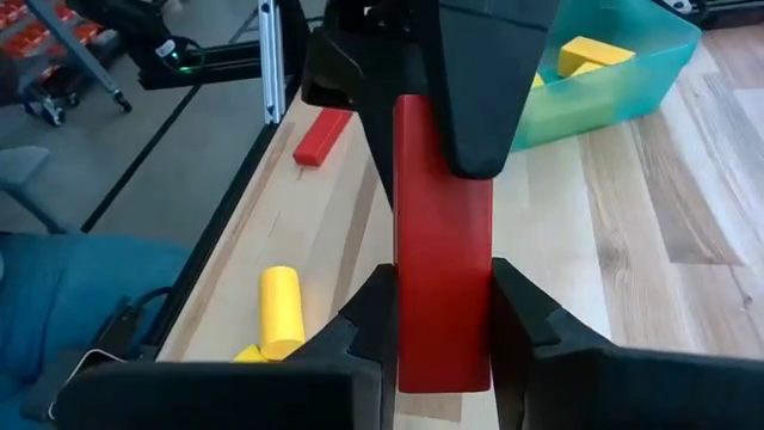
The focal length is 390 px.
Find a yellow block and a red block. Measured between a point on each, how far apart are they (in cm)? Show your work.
Yellow block: at (282, 329), depth ≈ 25.6 cm
Red block: at (444, 209), depth ≈ 9.7 cm
Gap in the image plane ≈ 11.3 cm
Depth gap = 25.6 - 9.7 = 15.9 cm
Distance = sqrt(gap in the image plane^2 + depth gap^2) = sqrt(11.3^2 + 15.9^2) = 19.5 cm
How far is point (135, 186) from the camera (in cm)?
182.8
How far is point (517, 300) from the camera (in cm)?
8.1
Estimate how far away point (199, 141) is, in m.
1.977
